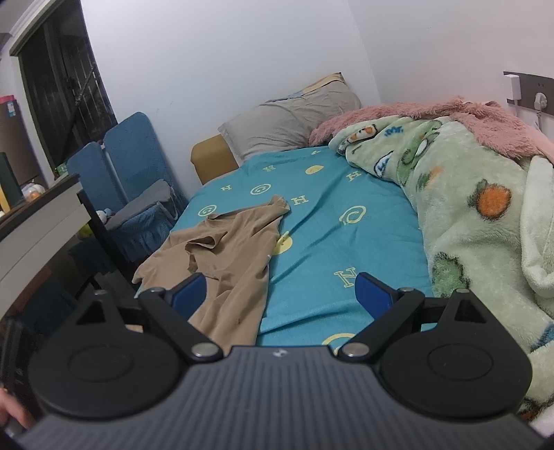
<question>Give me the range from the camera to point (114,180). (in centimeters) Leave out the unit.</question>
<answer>140.8</answer>
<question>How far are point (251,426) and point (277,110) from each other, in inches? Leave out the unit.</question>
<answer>48.6</answer>
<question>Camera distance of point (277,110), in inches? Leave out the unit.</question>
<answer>45.3</answer>
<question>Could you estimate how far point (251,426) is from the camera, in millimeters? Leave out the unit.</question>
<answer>34</answer>
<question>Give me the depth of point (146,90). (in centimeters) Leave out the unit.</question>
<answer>122.9</answer>
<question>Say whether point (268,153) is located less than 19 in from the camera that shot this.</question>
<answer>no</answer>
